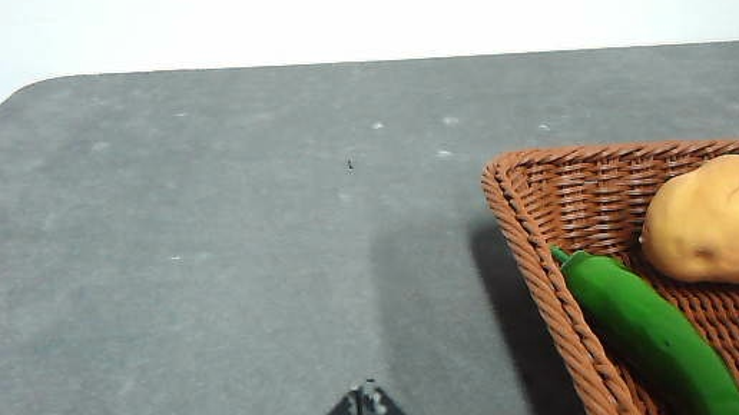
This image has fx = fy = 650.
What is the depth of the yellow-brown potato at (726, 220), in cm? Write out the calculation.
Real span ≈ 6.3 cm
Edge pixels: (726, 156), (726, 281)
Span in pixels = 281 - 156 = 125 px
Depth = focal length * real span / span in pixels = 650 * 6.3 / 125 = 32.8 cm
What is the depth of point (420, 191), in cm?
46.7
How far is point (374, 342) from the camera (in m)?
0.330
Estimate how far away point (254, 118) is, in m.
0.597
